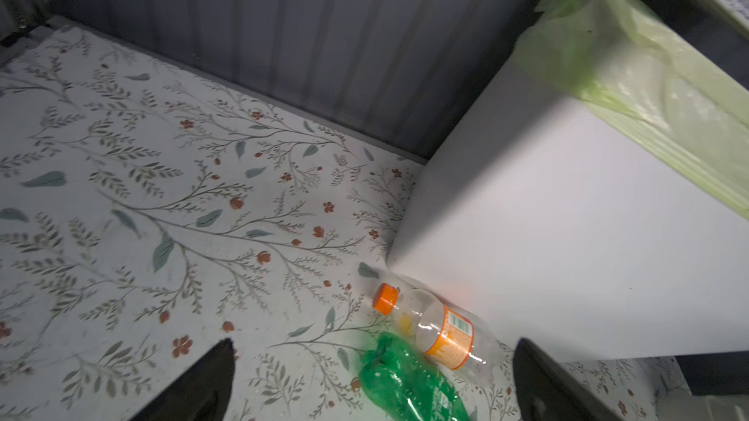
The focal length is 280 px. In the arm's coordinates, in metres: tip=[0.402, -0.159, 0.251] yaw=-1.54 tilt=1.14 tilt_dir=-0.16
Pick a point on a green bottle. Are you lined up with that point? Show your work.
Green bottle: at (404, 384)
Going straight down, the gripper lands at: (273, 399)
Offset right in the picture ~ 0.115 m
Offset up in the picture ~ 0.010 m
Picture right, in the arm's axes = (cos(yaw), sin(yaw)) = (cos(-1.54), sin(-1.54)) = (0.031, -1.000)
Picture up, in the arm's axes = (-sin(yaw), cos(yaw)) = (1.000, 0.031)
Move = offset right * picture right + offset up * picture up = 0.115 * (0.031, -1.000) + 0.010 * (1.000, 0.031) = (0.014, -0.115) m
New position = tip + move = (0.402, -0.159) + (0.014, -0.115) = (0.416, -0.274) m
Distance to move = sqrt(0.014**2 + (-0.115)**2) = 0.116 m
Lined up (within 0.02 m)? 0.116 >= 0.02, so no
